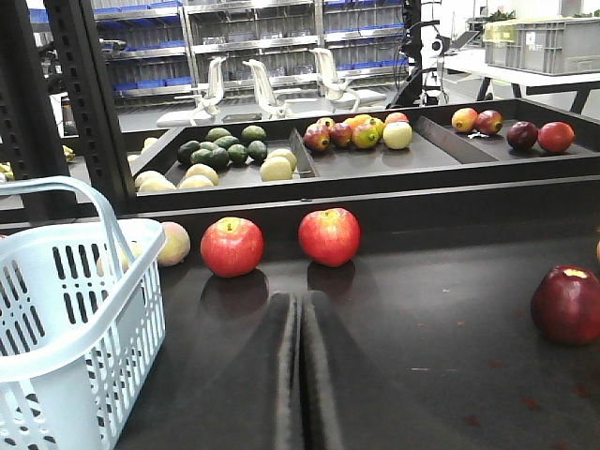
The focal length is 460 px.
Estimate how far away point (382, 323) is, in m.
0.58
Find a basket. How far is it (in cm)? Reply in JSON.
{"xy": [66, 320], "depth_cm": 60.6}
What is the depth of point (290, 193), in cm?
92.4
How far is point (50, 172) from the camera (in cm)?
85.9
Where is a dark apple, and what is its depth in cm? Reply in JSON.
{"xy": [567, 304], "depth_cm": 49.2}
